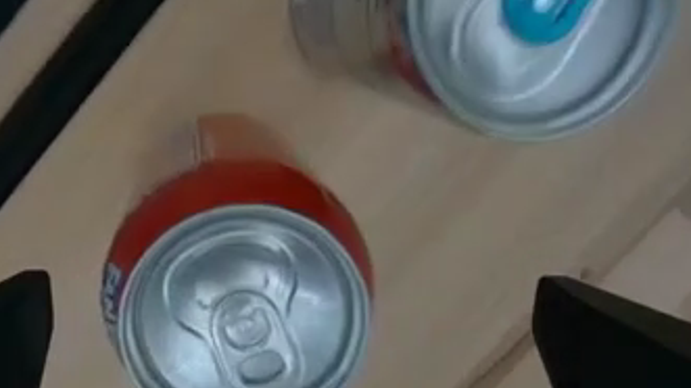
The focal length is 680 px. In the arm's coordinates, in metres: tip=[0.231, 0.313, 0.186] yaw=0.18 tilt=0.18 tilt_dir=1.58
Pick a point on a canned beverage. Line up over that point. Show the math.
Canned beverage: at (239, 263)
Where the gripper would land: (294, 257)
Gap right in the image ≈ -0.011 m
Gap up in the image ≈ -0.001 m
Image right, in the arm's axes = (cos(yaw), sin(yaw)) = (cos(0.18), sin(0.18)) = (0.984, 0.179)
Image up, in the arm's axes = (-sin(yaw), cos(yaw)) = (-0.179, 0.984)
Move = gap right · image right + gap up · image up = -0.011 · (0.984, 0.179) + (-0.001) · (-0.179, 0.984) = (-0.011, -0.003) m
New position = tip + move = (0.231, 0.313) + (-0.011, -0.003) = (0.220, 0.310) m
Distance to move = √((-0.011)² + (-0.003)²) = 0.011 m
Lined up to begin with (within 0.02 m)? 0.011 < 0.02, so yes
